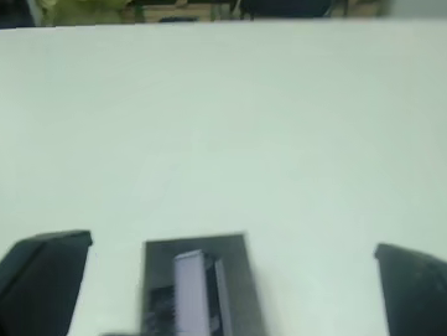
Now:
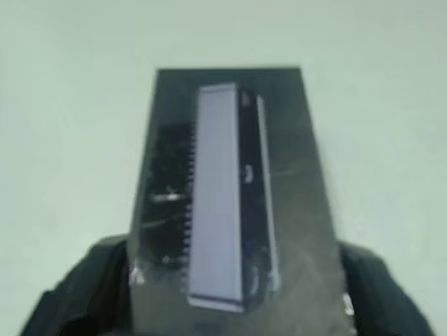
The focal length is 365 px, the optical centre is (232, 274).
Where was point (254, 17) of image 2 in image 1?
[213, 179]
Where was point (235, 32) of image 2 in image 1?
[199, 193]
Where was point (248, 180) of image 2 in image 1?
[215, 328]
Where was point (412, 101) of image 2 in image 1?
[330, 243]
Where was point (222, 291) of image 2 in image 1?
out of view
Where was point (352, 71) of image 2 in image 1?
[286, 221]
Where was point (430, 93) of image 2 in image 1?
[342, 236]
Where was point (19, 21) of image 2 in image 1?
[30, 187]
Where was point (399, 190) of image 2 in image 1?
[323, 316]
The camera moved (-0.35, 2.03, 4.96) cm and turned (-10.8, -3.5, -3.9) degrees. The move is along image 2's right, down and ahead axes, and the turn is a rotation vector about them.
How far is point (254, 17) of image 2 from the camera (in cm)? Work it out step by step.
Same point in image 1: (213, 179)
Lens distortion: small
With the camera's turn undone = (213, 179) rotated by (10.8, 3.5, 3.9) degrees = (244, 101)
Shift in y = 101 - 17 = 84 px
Pixels from centre = 101 - 274 = -173 px
Depth = (focal length * move down - pixels from centre * move ahead) / shift = (365 * 2.03 - (-173) * 4.96) / 84 = (740.95 - (-858.08)) / 84 = 1599.03 / 84 = 19.0 cm
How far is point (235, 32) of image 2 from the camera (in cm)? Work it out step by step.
Same point in image 1: (199, 193)
Lens distortion: small
With the camera's turn undone = (199, 193) rotated by (10.8, 3.5, 3.9) degrees = (228, 116)
Shift in y = 116 - 32 = 84 px
Pixels from centre = 116 - 274 = -158 px
Depth = (focal length * move down - pixels from centre * move ahead) / shift = (365 * 2.03 - (-158) * 4.96) / 84 = (740.95 - (-783.68)) / 84 = 1524.63 / 84 = 18.2 cm
